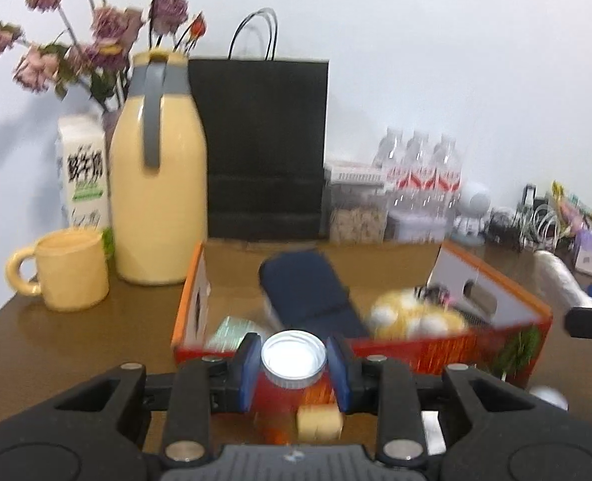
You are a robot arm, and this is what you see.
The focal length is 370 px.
Camera distance of the jug located at <160, 197> in meters? Just the number.
Answer:
0.443
Camera distance of the spot at pixel <476, 110> in meters? Just the number.
Answer:
0.735
Camera distance of the spot at pixel <277, 318> in meters? Just the number.
Answer:
0.304
Camera distance of the jar located at <293, 366> in meters? Just the number.
Answer:
0.144
Camera distance of the orange box located at <512, 302> in meters? Just the number.
Answer:
0.336
Camera distance of the table located at <48, 342> in meters? Just the number.
Answer:
0.318
Which of the two, the spot at pixel <337, 128> or the spot at pixel <184, 265>, is further from the camera?
Answer:
spot at pixel <337, 128>
